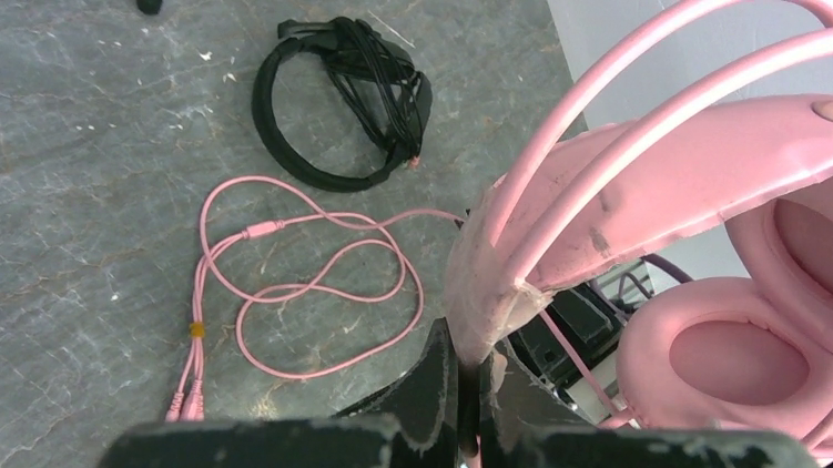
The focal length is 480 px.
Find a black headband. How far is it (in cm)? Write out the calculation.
Pixel: (361, 56)
Edge pixels: (254, 84), (424, 124)
Size in pixels = √((424 − 254)² + (124 − 84)²) = 175 px
Physical size ≈ 15.9 cm
Distance from the camera = focal length × physical size / size in pixels = 480 × 15.9 / 175 = 43.6 cm
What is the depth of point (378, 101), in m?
0.552
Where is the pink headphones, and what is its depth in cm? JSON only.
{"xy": [759, 352], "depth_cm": 21.4}
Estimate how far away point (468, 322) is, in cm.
11.1
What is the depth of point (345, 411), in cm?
45.6
